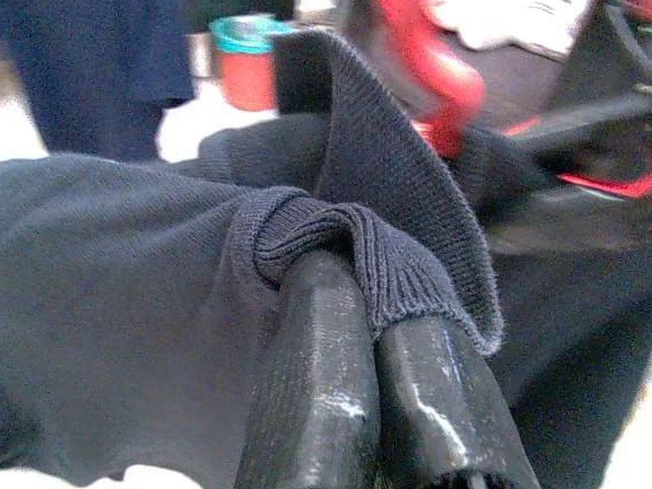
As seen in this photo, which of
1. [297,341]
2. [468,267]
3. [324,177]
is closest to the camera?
[297,341]

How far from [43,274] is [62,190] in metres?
0.027

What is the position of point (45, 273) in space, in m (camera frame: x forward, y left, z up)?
(0.138, 0.085, -0.009)

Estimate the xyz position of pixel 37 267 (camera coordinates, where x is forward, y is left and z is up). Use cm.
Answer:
(13.8, 8.7, -0.7)

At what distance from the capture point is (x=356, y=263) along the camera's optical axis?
0.073 meters

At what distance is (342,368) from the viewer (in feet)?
0.185

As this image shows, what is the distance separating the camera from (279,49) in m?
0.119

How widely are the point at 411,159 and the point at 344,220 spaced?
27 millimetres

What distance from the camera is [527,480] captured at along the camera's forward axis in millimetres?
53

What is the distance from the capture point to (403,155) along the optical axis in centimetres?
9.9

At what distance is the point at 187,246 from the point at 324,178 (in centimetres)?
4.0

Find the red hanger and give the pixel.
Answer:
(426, 64)

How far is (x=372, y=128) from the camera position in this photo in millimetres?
102

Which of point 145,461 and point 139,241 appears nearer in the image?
point 139,241

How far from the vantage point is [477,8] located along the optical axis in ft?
3.611

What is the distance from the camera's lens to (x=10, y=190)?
13.7 cm

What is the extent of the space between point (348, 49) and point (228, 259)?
0.054 meters

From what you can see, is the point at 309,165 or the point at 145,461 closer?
the point at 309,165
